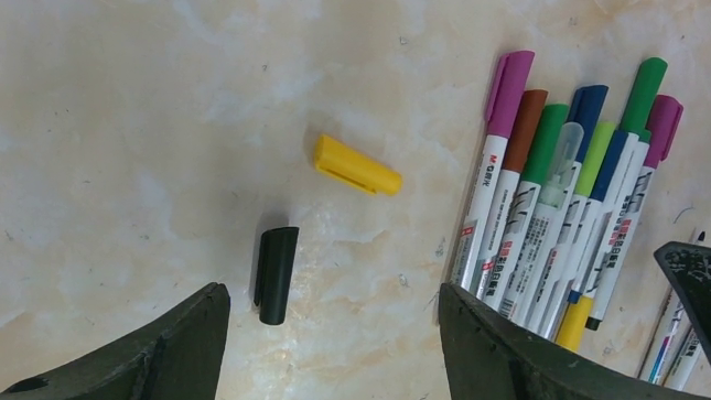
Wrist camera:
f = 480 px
Question: With 3 centimetres more along my pointing direction, would I still be short of the yellow cap near (345, 164)? Answer yes or no.
Answer: Yes.

Question: The magenta cap near (514, 67) — left of the gripper or not? Answer yes or no.
Answer: No.

Question: How far should the end effector advance along its axis to be level with the magenta cap near (514, 67)? No need to be exact. Say it as you would aloud.
Answer: Twelve centimetres.

